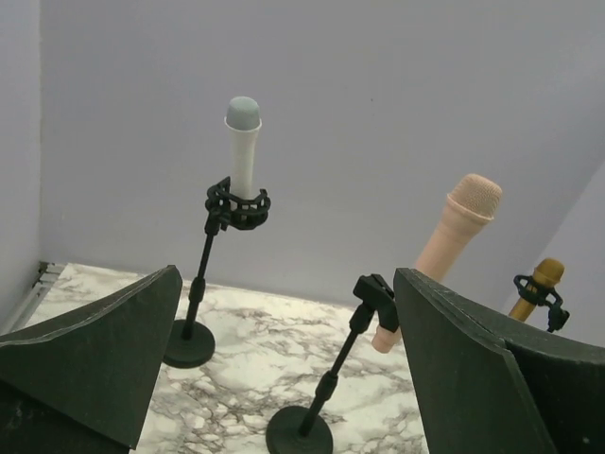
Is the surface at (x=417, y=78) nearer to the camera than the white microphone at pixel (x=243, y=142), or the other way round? The white microphone at pixel (x=243, y=142).
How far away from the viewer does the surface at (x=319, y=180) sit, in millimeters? 795 mm.
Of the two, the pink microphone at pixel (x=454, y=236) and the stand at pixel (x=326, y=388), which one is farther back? The stand.
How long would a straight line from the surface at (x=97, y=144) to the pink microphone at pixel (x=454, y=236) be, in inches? 25.3 in.
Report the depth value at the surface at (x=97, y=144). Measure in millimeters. 683 mm.
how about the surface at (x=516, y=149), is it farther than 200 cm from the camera No.
